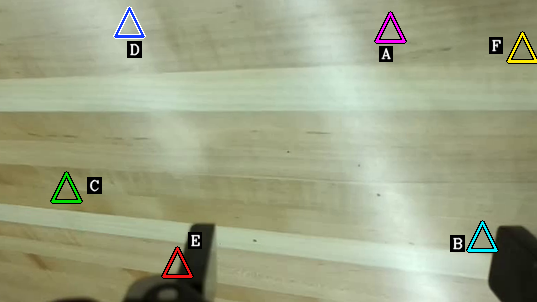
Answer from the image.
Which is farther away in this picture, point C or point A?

Point C

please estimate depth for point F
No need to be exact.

Approx. 21 cm

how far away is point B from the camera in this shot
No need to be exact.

Approx. 29 cm

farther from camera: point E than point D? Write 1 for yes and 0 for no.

1

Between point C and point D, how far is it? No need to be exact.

Approx. 19 cm

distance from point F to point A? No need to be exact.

Approx. 5 cm

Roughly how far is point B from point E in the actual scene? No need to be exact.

Approx. 25 cm

